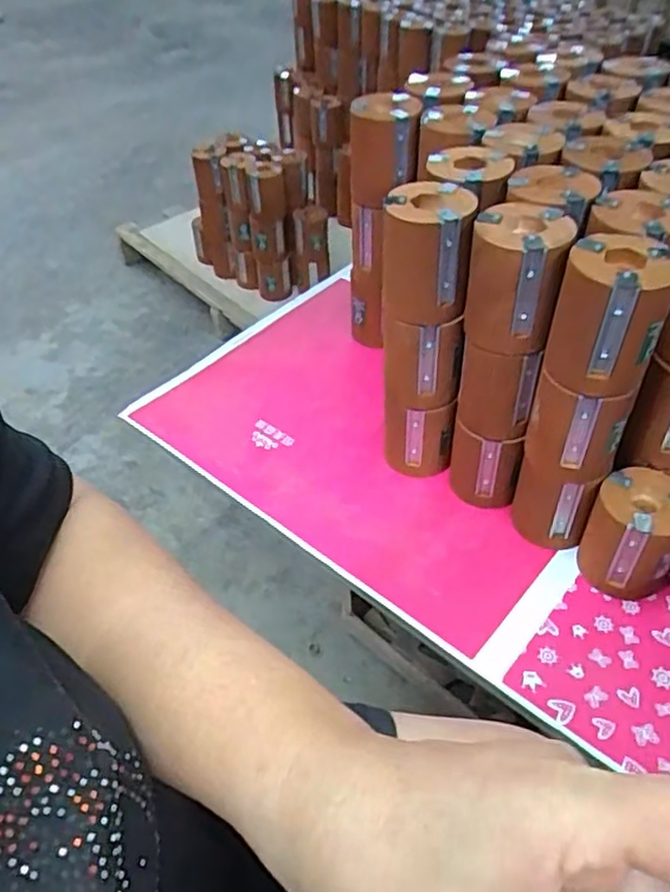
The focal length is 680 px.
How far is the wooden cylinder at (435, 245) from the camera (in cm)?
61.6
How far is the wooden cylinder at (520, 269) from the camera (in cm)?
58.0
